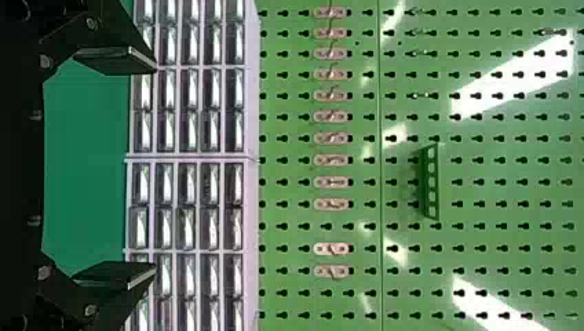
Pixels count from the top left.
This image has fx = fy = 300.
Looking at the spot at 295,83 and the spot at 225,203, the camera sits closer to the spot at 225,203.
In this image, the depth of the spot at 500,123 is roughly 67.6 cm.
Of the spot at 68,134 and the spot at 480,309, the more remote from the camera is the spot at 480,309.
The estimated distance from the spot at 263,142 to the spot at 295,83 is 15.6 cm.
